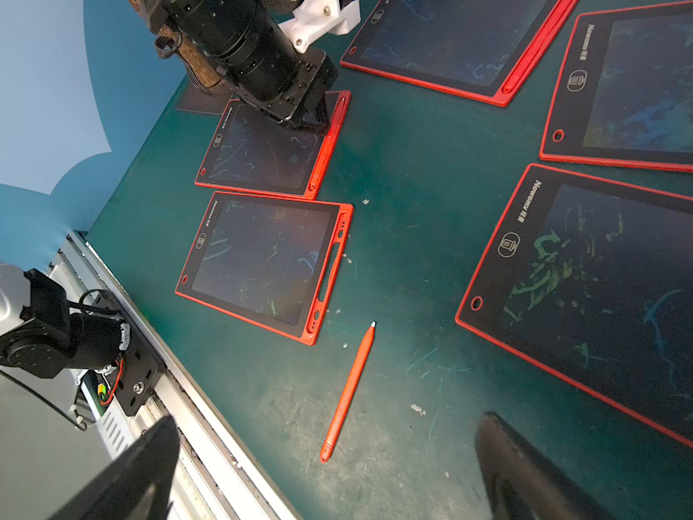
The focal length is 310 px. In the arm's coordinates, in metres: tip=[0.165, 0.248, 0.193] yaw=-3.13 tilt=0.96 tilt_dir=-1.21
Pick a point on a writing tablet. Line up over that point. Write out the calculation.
Writing tablet: at (260, 148)
Going straight down, the gripper lands at: (425, 419)
Gap right in the picture ~ -0.185 m
Gap up in the picture ~ 0.320 m
Picture right, in the arm's axes = (cos(yaw), sin(yaw)) = (cos(-3.13), sin(-3.13)) = (-1.000, -0.012)
Picture up, in the arm's axes = (-sin(yaw), cos(yaw)) = (0.012, -1.000)
Move = gap right * picture right + gap up * picture up = -0.185 * (-1.000, -0.012) + 0.320 * (0.012, -1.000) = (0.189, -0.318) m
Target = tip + move = (0.165, 0.248) + (0.189, -0.318) = (0.354, -0.070) m
Length of the move = sqrt(0.189**2 + (-0.318)**2) = 0.370 m
Lined up to begin with (within 0.02 m)? 0.370 >= 0.02, so no
